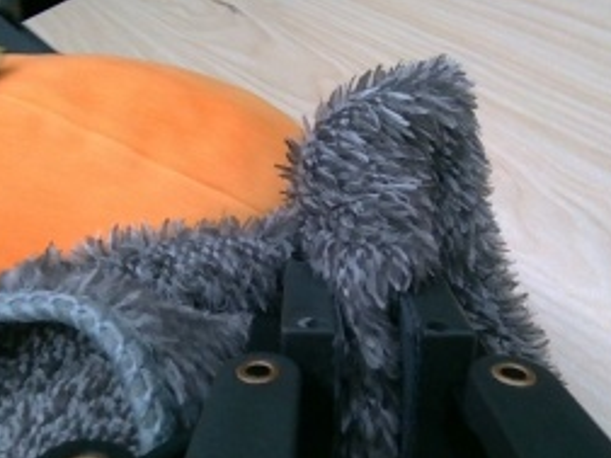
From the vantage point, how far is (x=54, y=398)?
84mm

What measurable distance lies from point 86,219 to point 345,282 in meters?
0.056

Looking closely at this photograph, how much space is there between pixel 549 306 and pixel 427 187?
4.21 inches

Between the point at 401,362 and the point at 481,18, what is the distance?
0.279m

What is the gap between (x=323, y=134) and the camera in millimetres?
91

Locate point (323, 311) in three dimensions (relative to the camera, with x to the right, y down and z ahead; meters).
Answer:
(0.003, 0.012, 0.079)

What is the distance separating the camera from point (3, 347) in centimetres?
8.8

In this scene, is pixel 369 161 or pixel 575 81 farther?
pixel 575 81

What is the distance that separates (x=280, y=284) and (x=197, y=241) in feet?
0.056

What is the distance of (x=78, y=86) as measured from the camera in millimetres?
134

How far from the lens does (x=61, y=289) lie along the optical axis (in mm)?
85

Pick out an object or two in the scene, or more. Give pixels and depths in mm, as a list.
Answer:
- cloth [396,187]: 89 mm

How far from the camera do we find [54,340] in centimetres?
8.6

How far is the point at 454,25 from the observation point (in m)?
0.308

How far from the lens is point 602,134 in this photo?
0.222m

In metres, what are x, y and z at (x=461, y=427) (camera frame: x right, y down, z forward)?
(0.022, 0.028, 0.072)

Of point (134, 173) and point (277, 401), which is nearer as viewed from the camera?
point (277, 401)

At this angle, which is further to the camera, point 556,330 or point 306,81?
point 306,81
